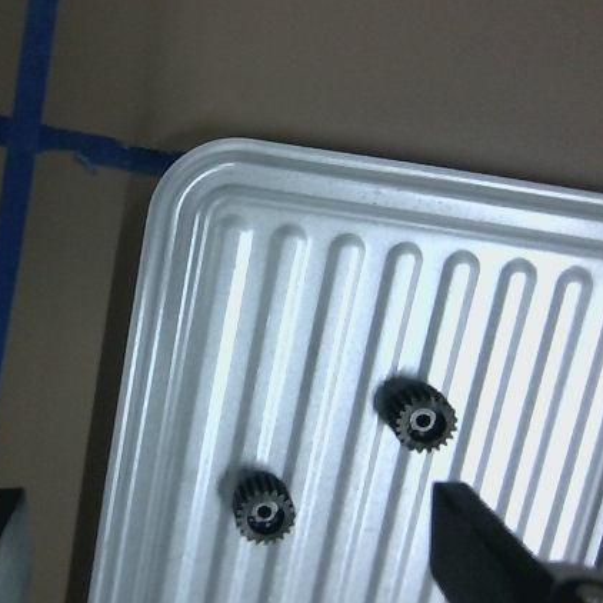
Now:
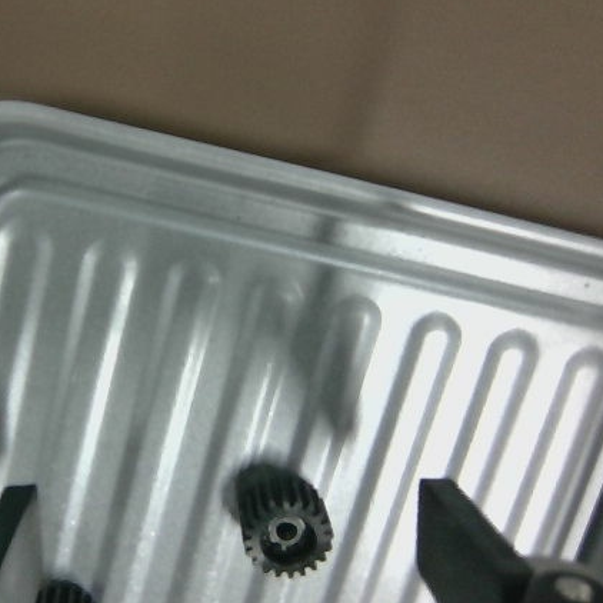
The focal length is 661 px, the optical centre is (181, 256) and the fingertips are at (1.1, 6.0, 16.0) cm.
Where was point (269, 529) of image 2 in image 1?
[410, 420]
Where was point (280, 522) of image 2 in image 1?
[418, 414]
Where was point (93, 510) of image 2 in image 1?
[283, 418]
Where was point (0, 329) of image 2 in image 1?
[217, 291]
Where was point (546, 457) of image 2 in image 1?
out of view
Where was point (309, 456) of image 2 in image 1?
[434, 368]
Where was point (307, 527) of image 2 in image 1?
[439, 416]
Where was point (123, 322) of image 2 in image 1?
[300, 282]
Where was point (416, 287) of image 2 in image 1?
[502, 242]
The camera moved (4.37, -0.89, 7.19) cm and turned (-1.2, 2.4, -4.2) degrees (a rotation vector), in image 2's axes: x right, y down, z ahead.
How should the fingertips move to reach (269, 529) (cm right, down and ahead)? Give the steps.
In image 1: (410, 420)
Lens distortion: small
With the camera's turn undone = (410, 420) rotated by (1.2, -2.4, 4.2) degrees = (367, 418)
Shift in y = 418 − 529 = -111 px
Pixels from centre = 418 − 256 = 162 px
Depth = (focal length × move down − pixels from centre × move ahead) / shift = (661 × (-0.89) − 162 × 7.19) / (-111) = (-588.29 − 1164.78) / (-111) = -1753.07 / (-111) = 15.8 cm
Right of the camera = (x − centre x) × depth / focal length = (269 − 181) × 15.8 / 661 = 2.1 cm
Down from the camera = (y − centre y) × depth / focal length = (529 − 256) × 15.8 / 661 = 6.5 cm
Offset = (right, down, depth) − fingertips = (2.1, 6.5, 15.8) − (1.1, 6.0, 16.0) = (1.0, 0.5, -0.2) cm
Is that point where the fingertips would close? yes
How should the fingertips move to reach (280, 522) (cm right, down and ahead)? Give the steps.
In image 1: (418, 414)
Lens distortion: small
With the camera's turn undone = (418, 414) rotated by (1.2, -2.4, 4.2) degrees = (375, 413)
Shift in y = 413 − 522 = -109 px
Pixels from centre = 413 − 256 = 157 px
Depth = (focal length × move down − pixels from centre × move ahead) / shift = (661 × (-0.89) − 157 × 7.19) / (-109) = (-588.29 − 1128.83) / (-109) = -1717.12 / (-109) = 15.8 cm
Right of the camera = (x − centre x) × depth / focal length = (280 − 181) × 15.8 / 661 = 2.4 cm
Down from the camera = (y − centre y) × depth / focal length = (522 − 256) × 15.8 / 661 = 6.4 cm
Offset = (right, down, depth) − fingertips = (2.4, 6.4, 15.8) − (1.1, 6.0, 16.0) = (1.3, 0.4, -0.2) cm
Is that point where the fingertips would close? yes
